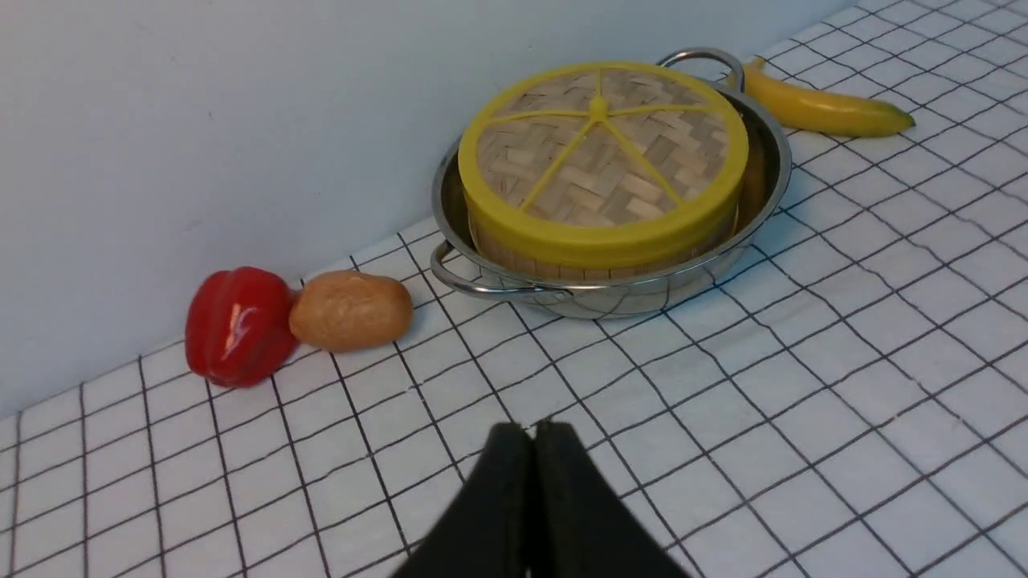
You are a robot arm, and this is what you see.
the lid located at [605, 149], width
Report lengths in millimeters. I'd say 211 mm.
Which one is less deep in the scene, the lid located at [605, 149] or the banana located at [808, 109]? Going with the lid.
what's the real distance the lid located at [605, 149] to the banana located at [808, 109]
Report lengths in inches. Approximately 9.5 in.
